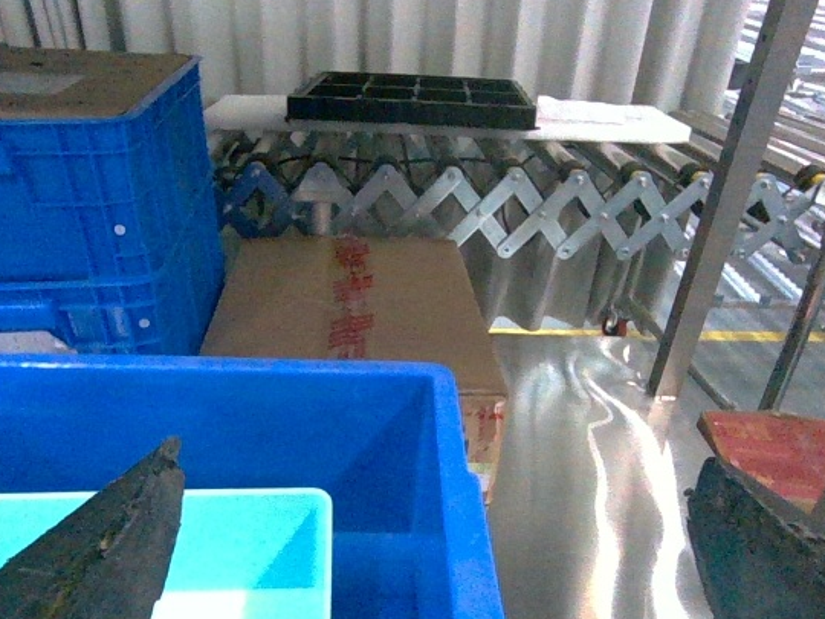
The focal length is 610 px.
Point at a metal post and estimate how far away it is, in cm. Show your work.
Location: (727, 194)
Opposite edges: (709, 188), (746, 201)
Apparent size = sqrt((746 - 709)^2 + (201 - 188)^2) = 39 px
Actual size: about 5.2 cm
Distance from the camera = focal length * actual size / apparent size = 610 * 5.2 / 39 = 81.3 cm
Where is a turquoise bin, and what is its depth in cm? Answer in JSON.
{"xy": [231, 563], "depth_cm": 46.0}
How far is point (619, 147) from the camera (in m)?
1.19
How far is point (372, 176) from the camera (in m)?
1.06
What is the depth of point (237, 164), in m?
1.12
